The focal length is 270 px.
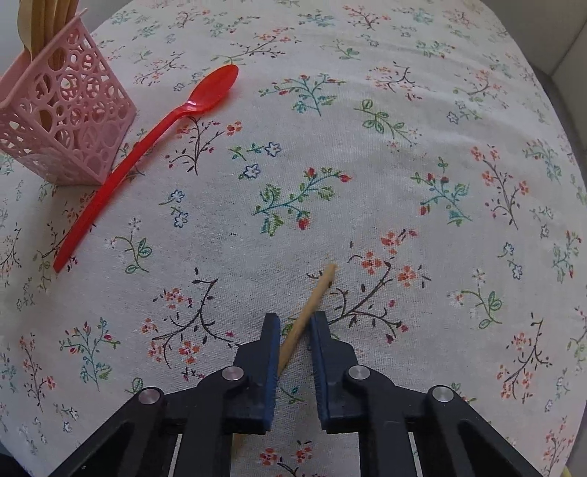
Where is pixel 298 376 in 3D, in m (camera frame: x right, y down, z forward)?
(0.002, 0.061, 0.119)

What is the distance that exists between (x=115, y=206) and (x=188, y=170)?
5.5 centimetres

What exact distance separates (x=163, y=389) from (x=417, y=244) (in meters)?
0.154

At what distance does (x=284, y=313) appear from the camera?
127 millimetres

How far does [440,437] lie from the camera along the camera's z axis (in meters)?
0.042

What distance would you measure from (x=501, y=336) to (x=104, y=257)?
0.783 ft

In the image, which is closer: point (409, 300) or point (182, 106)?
point (409, 300)

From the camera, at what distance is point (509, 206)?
136mm

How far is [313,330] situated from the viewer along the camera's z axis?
0.299 feet

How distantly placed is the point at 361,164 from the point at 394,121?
0.142 feet

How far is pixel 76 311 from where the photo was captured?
0.423 ft

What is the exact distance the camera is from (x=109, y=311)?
0.129 m

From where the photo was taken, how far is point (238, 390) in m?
0.061

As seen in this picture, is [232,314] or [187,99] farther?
[187,99]

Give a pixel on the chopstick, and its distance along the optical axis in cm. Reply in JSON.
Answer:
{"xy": [318, 293], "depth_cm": 12.7}

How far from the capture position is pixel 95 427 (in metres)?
0.109

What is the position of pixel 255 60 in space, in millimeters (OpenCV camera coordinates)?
(-31, -147, 178)

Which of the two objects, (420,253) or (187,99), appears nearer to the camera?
(420,253)
